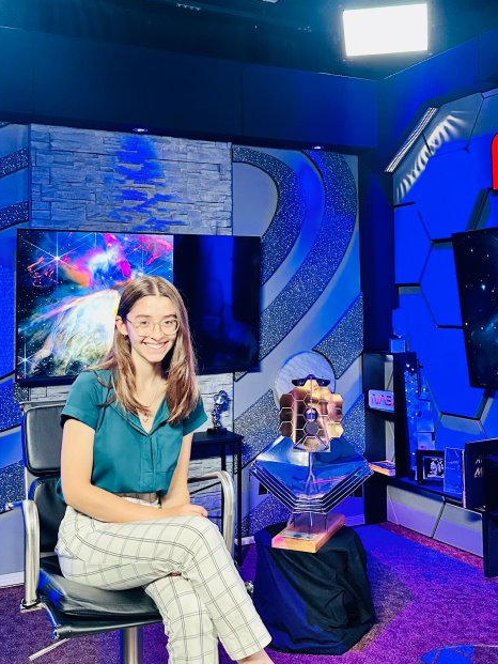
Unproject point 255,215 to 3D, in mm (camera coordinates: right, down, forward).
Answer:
(49, -814, 5270)

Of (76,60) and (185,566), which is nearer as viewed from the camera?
(185,566)

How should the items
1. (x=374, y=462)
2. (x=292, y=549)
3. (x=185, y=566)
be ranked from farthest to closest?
(x=374, y=462) → (x=292, y=549) → (x=185, y=566)

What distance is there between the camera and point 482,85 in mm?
4525

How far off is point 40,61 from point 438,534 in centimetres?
381

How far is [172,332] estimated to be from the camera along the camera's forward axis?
227 centimetres

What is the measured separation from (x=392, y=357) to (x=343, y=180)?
1.39 m

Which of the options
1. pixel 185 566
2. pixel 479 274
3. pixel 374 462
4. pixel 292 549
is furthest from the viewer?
pixel 374 462

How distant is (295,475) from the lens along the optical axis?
3540mm

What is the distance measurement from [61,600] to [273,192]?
12.3 feet

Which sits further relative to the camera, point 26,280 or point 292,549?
point 26,280

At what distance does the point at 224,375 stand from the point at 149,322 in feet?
9.71

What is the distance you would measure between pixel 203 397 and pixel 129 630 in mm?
2938

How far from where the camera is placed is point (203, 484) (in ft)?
16.8

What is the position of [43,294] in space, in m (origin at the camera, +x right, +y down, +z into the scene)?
(-1.21, -0.23, 4.59)

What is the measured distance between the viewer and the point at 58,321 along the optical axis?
15.2 ft

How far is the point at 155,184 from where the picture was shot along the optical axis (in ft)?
16.2

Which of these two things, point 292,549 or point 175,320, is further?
point 292,549

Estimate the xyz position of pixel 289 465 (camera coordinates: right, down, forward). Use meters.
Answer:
(0.19, 0.62, 3.61)

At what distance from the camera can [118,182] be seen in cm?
482

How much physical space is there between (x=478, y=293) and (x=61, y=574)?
3.08 meters

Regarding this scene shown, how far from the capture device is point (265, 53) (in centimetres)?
514

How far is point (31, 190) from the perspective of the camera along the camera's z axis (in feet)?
15.1
